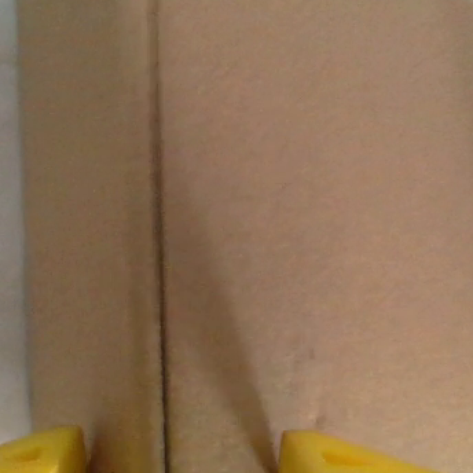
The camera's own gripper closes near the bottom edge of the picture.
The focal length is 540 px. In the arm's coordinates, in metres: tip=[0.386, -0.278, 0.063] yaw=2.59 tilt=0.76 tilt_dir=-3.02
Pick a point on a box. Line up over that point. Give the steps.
Box: pixel (299, 147)
Where the gripper would land: (182, 456)
Offset right in the picture ~ 0.020 m
Offset up in the picture ~ 0.055 m
Picture right, in the arm's axes = (cos(yaw), sin(yaw)) = (cos(2.59), sin(2.59)) = (-0.852, 0.524)
Picture up, in the arm's axes = (-sin(yaw), cos(yaw)) = (-0.524, -0.852)
Move = offset right * picture right + offset up * picture up = 0.020 * (-0.852, 0.524) + 0.055 * (-0.524, -0.852) = (-0.046, -0.036) m
Goal = tip + move = (0.386, -0.278) + (-0.046, -0.036) = (0.340, -0.314) m
Distance to move = sqrt((-0.046)**2 + (-0.036)**2) = 0.058 m
Already lined up (within 0.02 m)? 0.058 >= 0.02, so no
